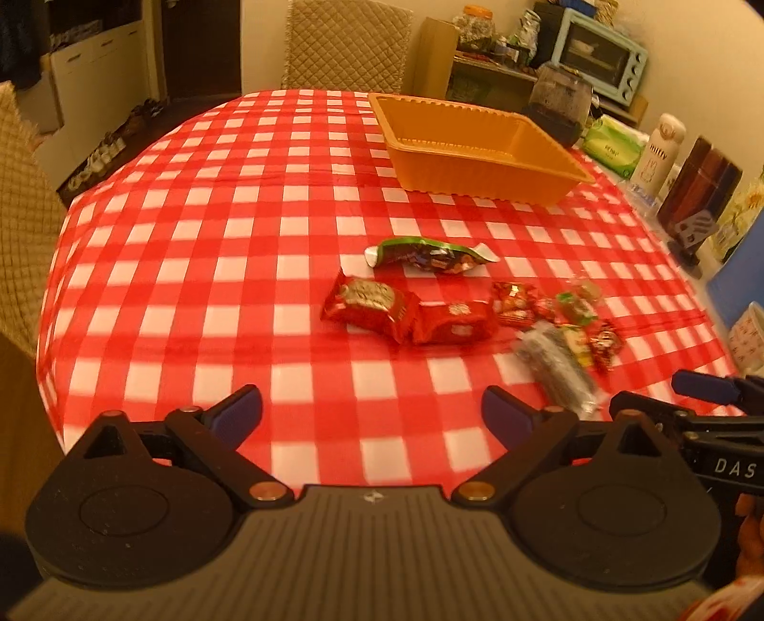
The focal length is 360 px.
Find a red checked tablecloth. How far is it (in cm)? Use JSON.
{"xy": [191, 249], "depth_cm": 30.3}
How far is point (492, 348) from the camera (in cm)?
27.0
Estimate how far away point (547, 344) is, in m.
0.252
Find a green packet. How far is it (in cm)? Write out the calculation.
Position in the image: (430, 256)
Edges: (365, 250), (497, 259)
Size in the image = √((497 - 365)² + (259 - 250)²) = 132 px
Actual size ≈ 11.9 cm
Distance = focal length × actual size / size in the image = 360 × 11.9 / 132 = 32.5 cm
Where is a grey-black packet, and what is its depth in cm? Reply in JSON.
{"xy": [557, 373], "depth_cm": 23.8}
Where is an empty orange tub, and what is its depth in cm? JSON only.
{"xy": [478, 158], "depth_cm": 34.1}
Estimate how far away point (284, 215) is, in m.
0.347
